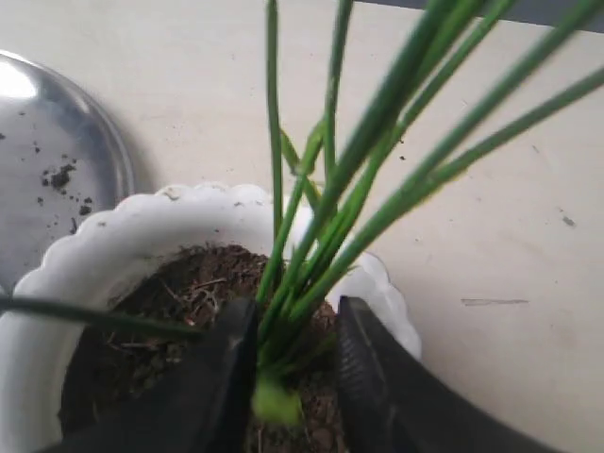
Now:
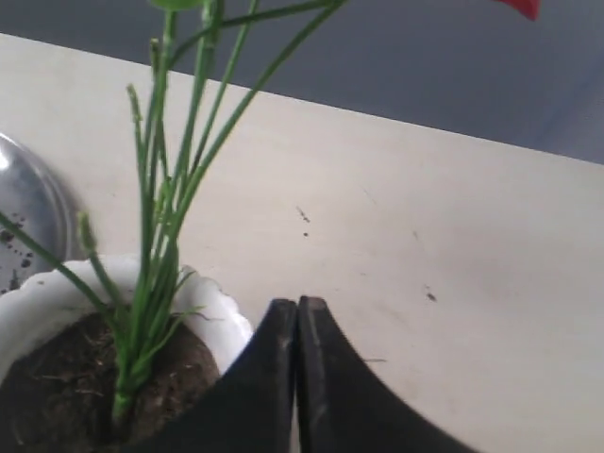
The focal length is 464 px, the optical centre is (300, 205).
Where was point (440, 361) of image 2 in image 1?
[592, 299]
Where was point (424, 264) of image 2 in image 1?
[552, 183]
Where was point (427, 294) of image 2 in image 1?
[563, 219]
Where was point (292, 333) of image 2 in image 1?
on the gripper
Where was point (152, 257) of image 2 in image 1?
moved
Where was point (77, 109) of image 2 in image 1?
[120, 32]
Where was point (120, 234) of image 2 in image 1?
[188, 171]
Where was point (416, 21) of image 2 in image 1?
out of view
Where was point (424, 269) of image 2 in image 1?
[552, 189]
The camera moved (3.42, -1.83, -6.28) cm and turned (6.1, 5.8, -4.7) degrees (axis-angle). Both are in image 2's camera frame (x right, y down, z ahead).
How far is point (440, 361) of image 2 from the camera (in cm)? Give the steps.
Match in image 1: (592, 299)
Lens distortion: small
Without the rotation = (592, 299) rotated by (-6.1, -5.8, 4.7) degrees = (527, 366)
Disparity in x = 527 - 440 = 87 px
Pixels from centre = 527 - 300 = 227 px
Depth = (focal length * move right - pixels from centre * move ahead) / disparity = (464 * 3.42 - 227 * (-6.28)) / 87 = (1586.88 - (-1425.56)) / 87 = 3012.44 / 87 = 34.6 cm
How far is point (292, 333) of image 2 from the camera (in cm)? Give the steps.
Match in image 1: it moves with the camera, so can't triangulate
Depth by eye: about 9.5 cm
